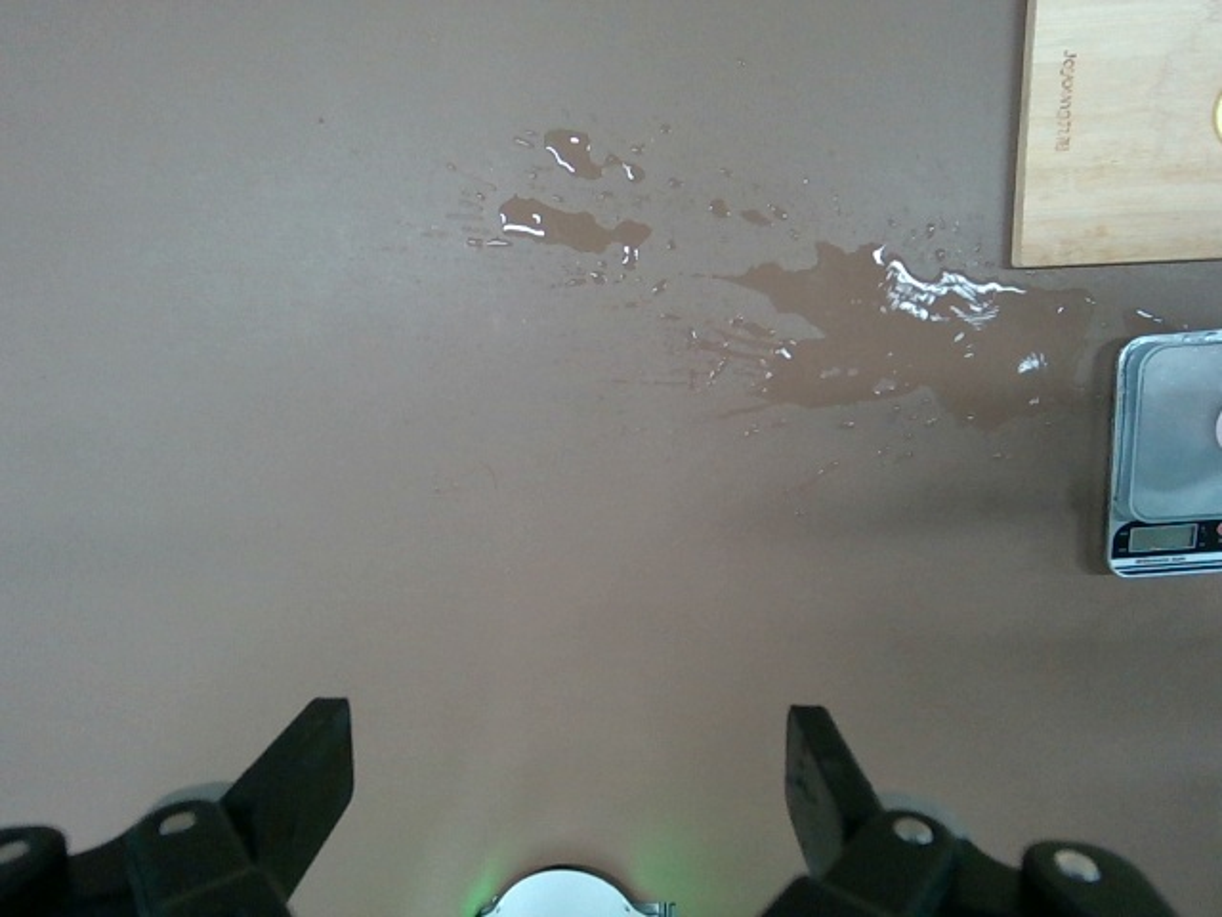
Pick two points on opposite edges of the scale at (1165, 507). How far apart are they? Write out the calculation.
True size ≈ 20.3 cm
Edges: (1164, 335), (1164, 574)
Size in pixels = 574 − 335 = 239 px
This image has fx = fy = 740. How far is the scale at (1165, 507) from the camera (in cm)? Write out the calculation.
Distance = focal length × true size ÷ size in pixels = 740 × 20.3 ÷ 239 = 62.9 cm
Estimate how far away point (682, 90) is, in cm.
57.0
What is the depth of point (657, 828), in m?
0.709
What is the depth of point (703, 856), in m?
0.715
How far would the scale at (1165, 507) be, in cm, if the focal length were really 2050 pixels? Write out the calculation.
Distance = focal length × true size ÷ size in pixels = 2050 × 20.3 ÷ 239 = 174.1 cm
